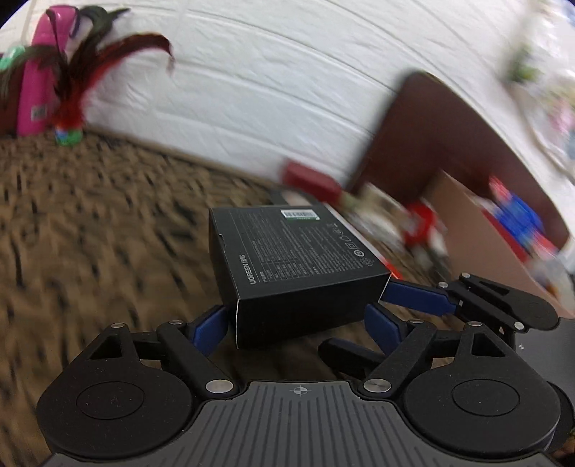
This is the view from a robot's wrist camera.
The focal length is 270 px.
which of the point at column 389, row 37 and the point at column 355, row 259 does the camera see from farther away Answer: The point at column 389, row 37.
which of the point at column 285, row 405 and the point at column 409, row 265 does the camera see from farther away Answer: The point at column 409, row 265.
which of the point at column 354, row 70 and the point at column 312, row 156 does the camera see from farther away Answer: The point at column 312, row 156.
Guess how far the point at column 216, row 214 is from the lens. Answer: 0.160 metres.
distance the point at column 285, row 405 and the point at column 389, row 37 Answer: 0.411 metres.
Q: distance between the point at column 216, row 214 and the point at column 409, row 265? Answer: 0.279 metres.
